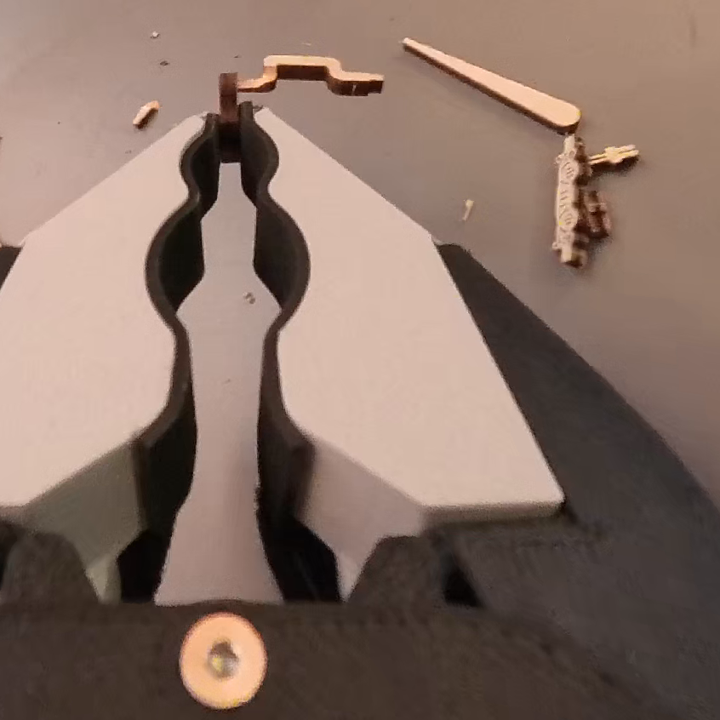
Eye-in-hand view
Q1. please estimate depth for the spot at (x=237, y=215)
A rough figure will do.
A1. 7 inches

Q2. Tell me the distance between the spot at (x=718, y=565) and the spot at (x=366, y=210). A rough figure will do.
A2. 2 inches

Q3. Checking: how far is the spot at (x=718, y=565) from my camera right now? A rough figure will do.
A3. 3 inches

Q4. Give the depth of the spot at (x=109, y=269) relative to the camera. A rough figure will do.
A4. 3 inches

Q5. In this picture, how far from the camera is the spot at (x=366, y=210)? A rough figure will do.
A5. 4 inches

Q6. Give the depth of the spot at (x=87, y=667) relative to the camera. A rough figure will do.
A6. 2 inches

